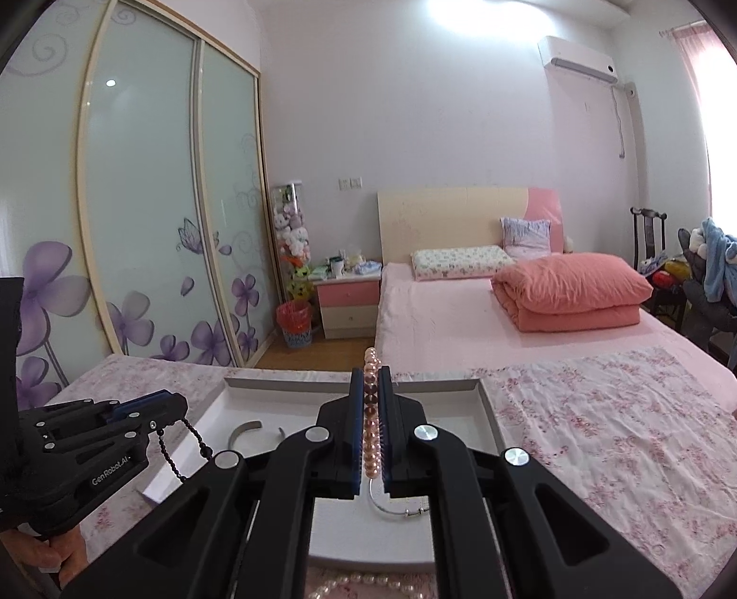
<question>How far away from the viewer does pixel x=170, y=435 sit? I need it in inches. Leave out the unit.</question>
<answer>10.9</answer>
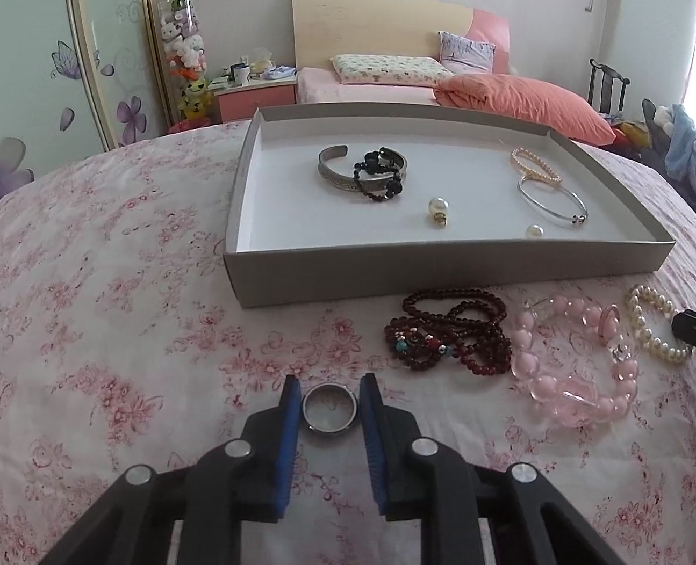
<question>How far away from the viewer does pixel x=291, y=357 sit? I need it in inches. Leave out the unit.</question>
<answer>5.3</answer>
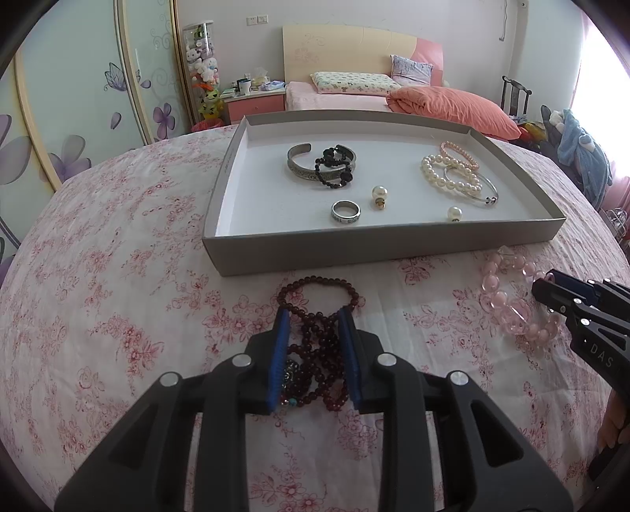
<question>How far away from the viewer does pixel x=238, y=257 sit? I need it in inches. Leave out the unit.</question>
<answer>5.1</answer>
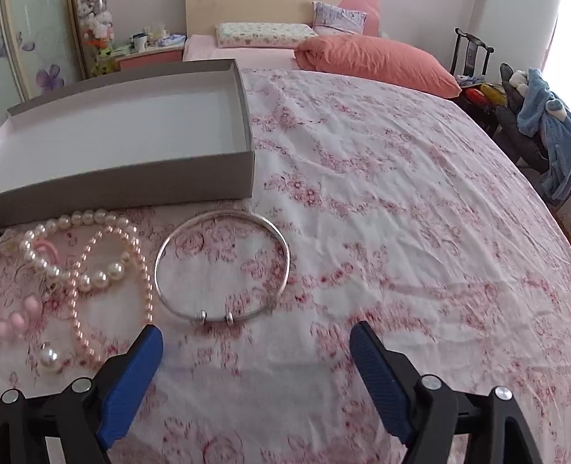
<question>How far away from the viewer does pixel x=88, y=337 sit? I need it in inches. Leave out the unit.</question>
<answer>4.0</answer>
